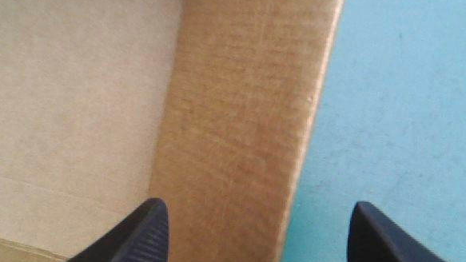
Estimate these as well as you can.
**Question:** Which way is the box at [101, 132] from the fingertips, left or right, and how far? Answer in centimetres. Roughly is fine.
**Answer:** left by 10

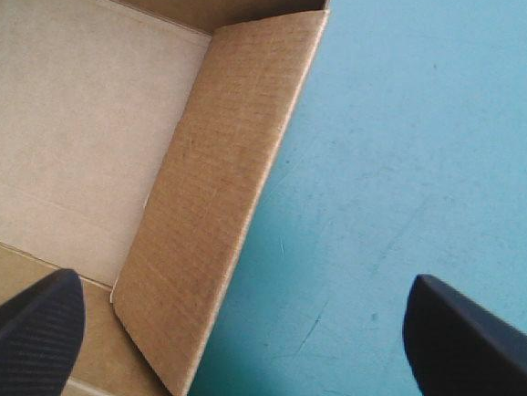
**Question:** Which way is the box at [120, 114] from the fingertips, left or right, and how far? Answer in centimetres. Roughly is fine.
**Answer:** left by 8

